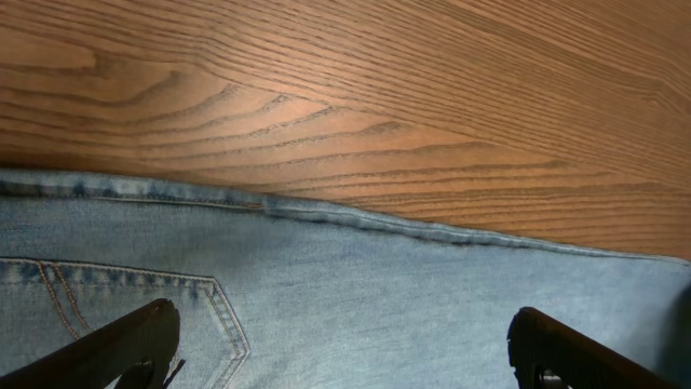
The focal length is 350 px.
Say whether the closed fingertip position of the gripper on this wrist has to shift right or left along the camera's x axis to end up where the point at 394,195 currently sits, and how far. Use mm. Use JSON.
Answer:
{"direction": "right", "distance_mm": 37}

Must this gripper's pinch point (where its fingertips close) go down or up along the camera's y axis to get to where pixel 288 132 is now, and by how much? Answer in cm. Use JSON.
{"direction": "up", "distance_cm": 7.5}

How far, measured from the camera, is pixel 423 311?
0.978 ft

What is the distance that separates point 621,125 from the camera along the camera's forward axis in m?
0.353

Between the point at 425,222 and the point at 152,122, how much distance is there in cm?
20.3

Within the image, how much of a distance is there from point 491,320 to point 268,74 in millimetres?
294

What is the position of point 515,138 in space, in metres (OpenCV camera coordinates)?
(0.146, -0.049, 0.302)

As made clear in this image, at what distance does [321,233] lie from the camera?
0.818 feet

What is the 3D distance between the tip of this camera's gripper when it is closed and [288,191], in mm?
149

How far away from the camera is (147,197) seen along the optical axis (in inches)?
7.98

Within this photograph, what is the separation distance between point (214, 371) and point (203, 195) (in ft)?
0.402

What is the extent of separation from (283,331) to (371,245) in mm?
89

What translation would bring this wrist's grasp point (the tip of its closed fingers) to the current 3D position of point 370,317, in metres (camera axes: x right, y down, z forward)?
(0.020, 0.063, 0.184)

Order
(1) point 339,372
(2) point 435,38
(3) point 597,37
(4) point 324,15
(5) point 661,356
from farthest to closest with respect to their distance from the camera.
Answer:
1. (5) point 661,356
2. (3) point 597,37
3. (1) point 339,372
4. (2) point 435,38
5. (4) point 324,15

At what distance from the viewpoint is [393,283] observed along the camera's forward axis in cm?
28.2

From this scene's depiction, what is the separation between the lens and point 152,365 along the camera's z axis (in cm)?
8.4

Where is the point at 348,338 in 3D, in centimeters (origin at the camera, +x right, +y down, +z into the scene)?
(0.1, 11.2, 27.5)

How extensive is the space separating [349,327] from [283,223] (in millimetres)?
102

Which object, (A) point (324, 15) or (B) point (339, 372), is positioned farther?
(B) point (339, 372)

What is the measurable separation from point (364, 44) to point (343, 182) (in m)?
0.094

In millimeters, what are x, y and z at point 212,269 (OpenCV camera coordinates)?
(-86, 47, 225)

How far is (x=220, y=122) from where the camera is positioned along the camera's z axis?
8.30 inches

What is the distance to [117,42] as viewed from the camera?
18.4cm

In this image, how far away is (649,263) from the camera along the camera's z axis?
423mm

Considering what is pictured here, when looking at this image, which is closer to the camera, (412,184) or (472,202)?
(412,184)

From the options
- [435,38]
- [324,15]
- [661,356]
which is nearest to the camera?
[324,15]

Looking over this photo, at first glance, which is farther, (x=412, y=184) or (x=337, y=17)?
(x=412, y=184)
